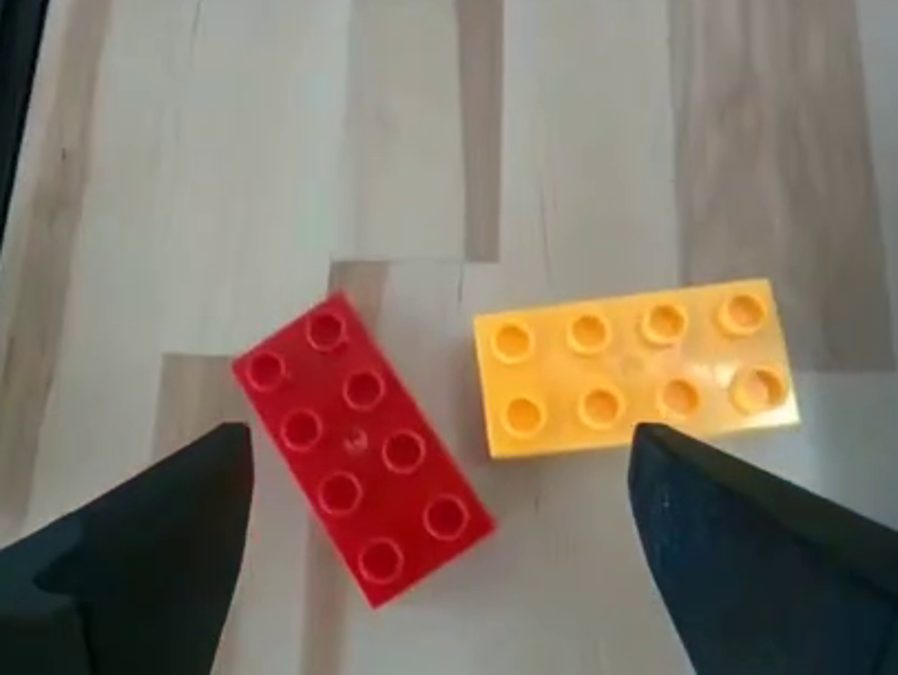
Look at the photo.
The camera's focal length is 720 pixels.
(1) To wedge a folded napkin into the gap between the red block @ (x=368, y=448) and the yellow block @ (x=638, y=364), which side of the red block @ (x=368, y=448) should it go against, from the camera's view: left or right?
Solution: Right.
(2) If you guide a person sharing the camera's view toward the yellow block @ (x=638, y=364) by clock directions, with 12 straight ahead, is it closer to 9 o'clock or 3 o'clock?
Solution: 3 o'clock.
